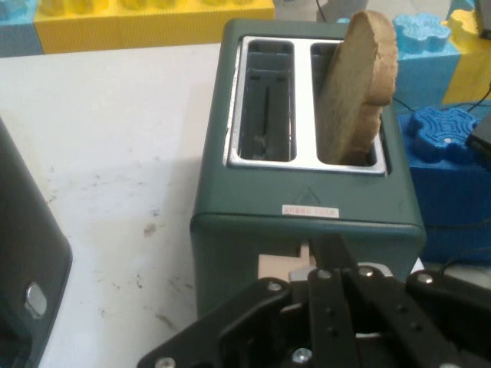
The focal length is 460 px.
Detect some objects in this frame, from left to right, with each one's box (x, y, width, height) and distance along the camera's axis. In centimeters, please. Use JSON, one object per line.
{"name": "blue toy block", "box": [0, 0, 43, 58], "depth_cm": 86.8}
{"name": "yellow toy block", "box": [35, 0, 240, 54], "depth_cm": 86.6}
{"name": "green toaster", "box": [190, 20, 236, 295], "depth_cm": 25.9}
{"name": "bread slice", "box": [316, 11, 81, 155], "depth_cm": 27.9}
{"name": "blue toy block", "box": [393, 13, 67, 96], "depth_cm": 110.2}
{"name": "blue toy block", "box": [398, 108, 93, 154], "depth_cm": 87.5}
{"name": "yellow toy block", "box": [443, 10, 48, 94], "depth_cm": 115.7}

